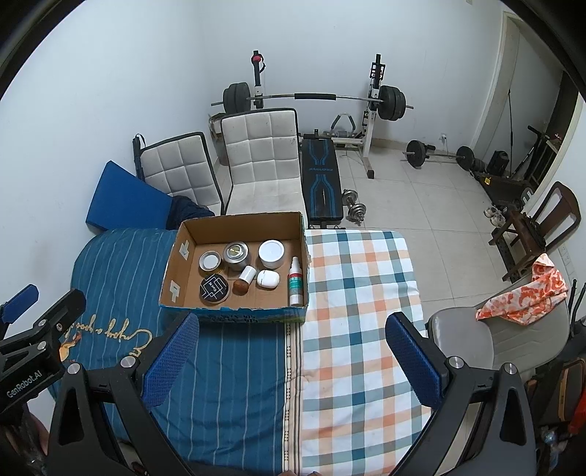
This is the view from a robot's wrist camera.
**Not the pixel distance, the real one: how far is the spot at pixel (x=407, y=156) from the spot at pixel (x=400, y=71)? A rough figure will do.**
0.9 metres.

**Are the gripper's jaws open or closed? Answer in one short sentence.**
The gripper's jaws are open.

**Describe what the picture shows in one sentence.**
Black robot grippers reach over a cloth-covered table holding an open box of small containers, with chairs and gym equipment in the room behind.

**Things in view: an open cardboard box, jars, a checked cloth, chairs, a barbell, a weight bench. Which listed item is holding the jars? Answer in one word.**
Box

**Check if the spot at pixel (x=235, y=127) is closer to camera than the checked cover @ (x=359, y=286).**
No.

